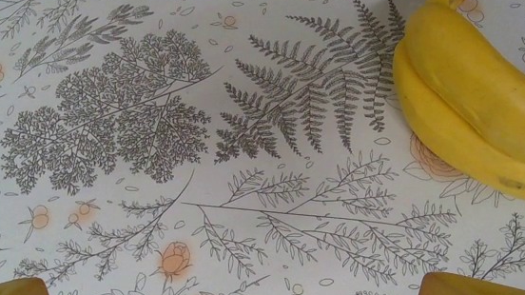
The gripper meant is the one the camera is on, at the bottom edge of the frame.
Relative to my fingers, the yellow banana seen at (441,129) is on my right.
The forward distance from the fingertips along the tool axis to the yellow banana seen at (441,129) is 11 centimeters.
